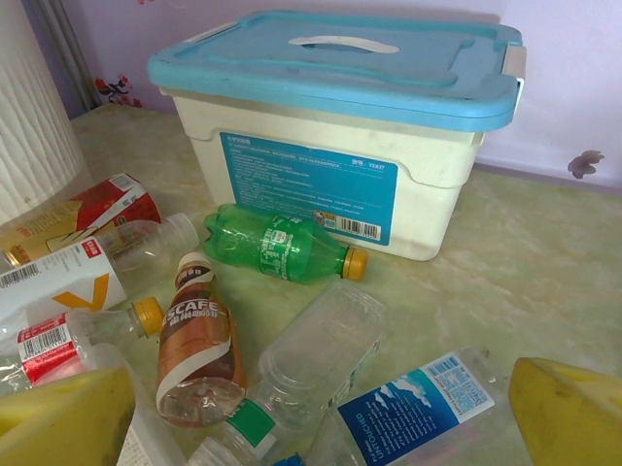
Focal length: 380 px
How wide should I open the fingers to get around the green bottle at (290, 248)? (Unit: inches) approx. 2.2 inches
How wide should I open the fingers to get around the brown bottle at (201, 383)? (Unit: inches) approx. 2.1 inches
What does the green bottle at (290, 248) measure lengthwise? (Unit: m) approx. 0.154 meters
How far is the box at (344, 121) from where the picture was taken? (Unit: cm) approx. 30.7 centimeters
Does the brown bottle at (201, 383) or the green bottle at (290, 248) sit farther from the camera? the green bottle
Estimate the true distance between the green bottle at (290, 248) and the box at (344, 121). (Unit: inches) approx. 4.7 inches
